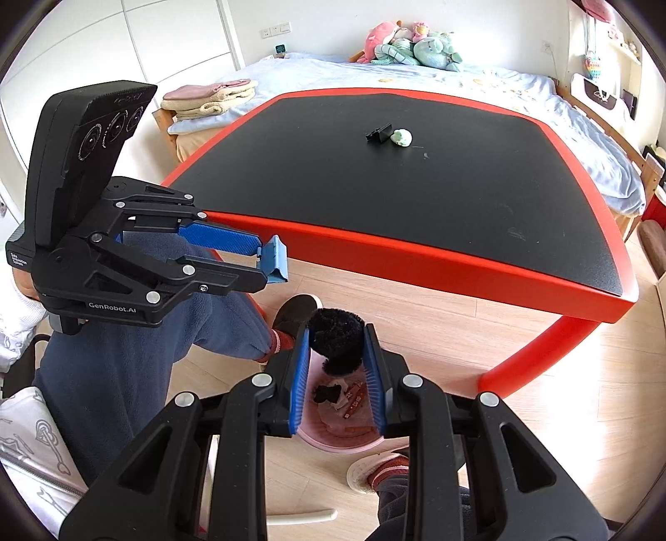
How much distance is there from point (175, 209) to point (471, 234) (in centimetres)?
23.8

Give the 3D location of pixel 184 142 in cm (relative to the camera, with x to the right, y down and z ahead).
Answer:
(-65.3, -56.1, 88.8)

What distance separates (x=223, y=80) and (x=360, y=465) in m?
1.542

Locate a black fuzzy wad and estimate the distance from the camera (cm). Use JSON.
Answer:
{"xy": [336, 339], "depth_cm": 11.4}

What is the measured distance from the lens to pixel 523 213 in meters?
0.210

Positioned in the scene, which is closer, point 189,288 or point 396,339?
point 189,288

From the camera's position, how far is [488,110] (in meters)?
0.398

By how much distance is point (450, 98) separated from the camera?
0.452 meters

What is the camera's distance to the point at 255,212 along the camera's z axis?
10.32 inches

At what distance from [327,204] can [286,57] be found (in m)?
1.816

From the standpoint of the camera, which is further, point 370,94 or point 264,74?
point 264,74

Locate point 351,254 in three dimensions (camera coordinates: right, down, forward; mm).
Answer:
(18, -14, 233)

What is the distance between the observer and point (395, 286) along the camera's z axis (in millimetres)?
729

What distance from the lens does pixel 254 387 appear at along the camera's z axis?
0.074 metres

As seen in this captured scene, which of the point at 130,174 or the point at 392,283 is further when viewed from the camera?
the point at 130,174

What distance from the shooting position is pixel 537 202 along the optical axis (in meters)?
0.217

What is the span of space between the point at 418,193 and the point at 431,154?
0.093 metres

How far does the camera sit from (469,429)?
0.198 feet
